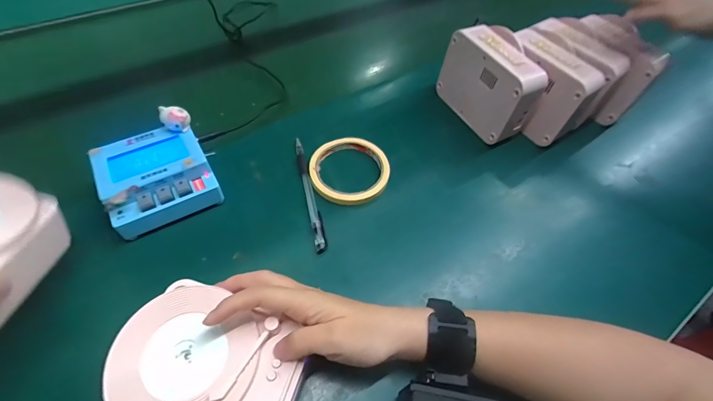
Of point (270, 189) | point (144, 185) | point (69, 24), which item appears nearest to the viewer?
point (144, 185)

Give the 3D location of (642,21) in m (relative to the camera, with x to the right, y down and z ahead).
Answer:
(0.334, -0.208, 0.413)

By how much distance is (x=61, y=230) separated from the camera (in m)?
0.29

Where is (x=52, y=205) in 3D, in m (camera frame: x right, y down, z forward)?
(-0.252, 0.004, 0.289)

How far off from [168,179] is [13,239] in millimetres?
125

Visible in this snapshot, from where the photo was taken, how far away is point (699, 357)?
25.5 cm

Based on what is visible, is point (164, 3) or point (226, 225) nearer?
point (226, 225)

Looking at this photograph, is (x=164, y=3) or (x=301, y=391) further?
(x=164, y=3)

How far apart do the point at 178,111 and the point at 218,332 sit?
0.23m

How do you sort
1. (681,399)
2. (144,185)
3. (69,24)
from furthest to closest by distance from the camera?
(69,24) > (144,185) > (681,399)

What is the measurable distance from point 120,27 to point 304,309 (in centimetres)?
57.3

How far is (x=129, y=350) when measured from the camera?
248 millimetres

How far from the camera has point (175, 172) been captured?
13.70 inches

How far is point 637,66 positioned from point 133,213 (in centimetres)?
58.3

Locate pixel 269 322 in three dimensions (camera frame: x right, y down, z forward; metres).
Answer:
(-0.065, 0.091, 0.260)

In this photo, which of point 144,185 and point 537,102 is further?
point 537,102

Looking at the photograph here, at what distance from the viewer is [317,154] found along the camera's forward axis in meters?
0.42

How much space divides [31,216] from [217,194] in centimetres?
14.5

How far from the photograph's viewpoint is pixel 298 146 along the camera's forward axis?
0.43 meters

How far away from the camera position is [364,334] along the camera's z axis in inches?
9.70

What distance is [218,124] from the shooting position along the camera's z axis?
469 mm

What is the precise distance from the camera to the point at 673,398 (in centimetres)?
23.6

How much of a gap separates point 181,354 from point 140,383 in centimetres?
2.9
